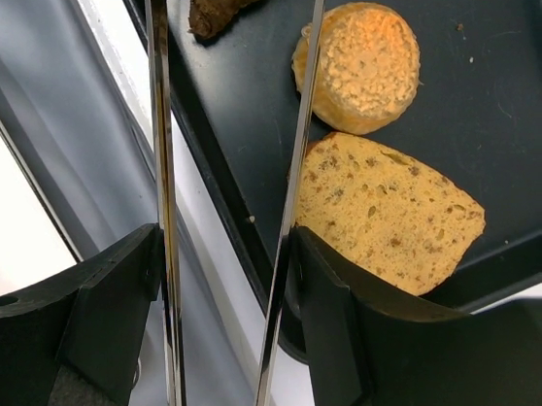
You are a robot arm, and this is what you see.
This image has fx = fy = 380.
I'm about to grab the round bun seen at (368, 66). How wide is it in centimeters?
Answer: 5.0 cm
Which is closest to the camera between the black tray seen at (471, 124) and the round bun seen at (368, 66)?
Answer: The round bun
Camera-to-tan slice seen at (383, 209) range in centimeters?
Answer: 21.3 cm
